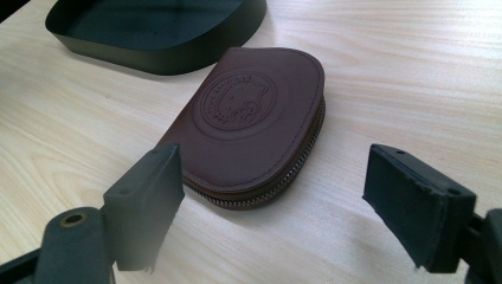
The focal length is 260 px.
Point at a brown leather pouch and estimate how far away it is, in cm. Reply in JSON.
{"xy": [244, 129], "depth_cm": 14.4}
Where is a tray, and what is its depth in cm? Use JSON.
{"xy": [159, 37], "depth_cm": 27.1}
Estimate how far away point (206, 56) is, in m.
0.217
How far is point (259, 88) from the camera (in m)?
0.158
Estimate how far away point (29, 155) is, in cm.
22.8
